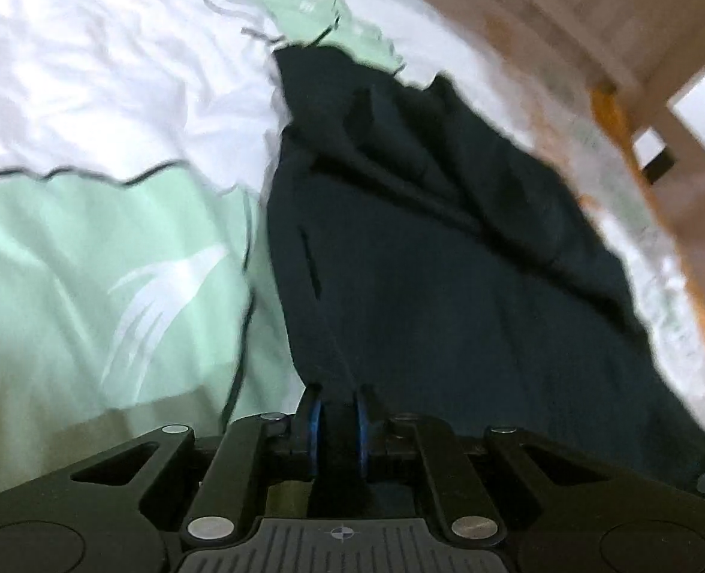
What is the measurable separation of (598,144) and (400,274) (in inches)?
35.79

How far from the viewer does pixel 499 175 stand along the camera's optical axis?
365 millimetres

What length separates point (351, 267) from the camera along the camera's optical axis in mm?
230

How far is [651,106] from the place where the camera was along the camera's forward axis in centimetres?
105.9

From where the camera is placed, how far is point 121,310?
0.492ft

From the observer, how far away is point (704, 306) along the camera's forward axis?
0.675 metres

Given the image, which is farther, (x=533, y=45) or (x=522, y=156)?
(x=533, y=45)

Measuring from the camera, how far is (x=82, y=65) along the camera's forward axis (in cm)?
20.0

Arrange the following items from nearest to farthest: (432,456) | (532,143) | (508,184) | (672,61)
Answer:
(432,456), (508,184), (532,143), (672,61)

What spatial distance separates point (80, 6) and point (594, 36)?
4.379ft

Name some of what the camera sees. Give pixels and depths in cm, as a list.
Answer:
- bedspread (46, 73): 17.8 cm

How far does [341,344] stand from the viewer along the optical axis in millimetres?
197

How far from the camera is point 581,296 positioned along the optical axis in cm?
37.5

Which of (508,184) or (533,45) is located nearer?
(508,184)

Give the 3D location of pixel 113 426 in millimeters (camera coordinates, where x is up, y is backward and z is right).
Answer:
(-46, -127, -79)

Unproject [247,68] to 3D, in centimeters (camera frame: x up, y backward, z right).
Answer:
(16.9, -30.7, -8.0)

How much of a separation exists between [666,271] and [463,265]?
0.606 meters

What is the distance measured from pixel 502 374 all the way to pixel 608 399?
0.129 meters
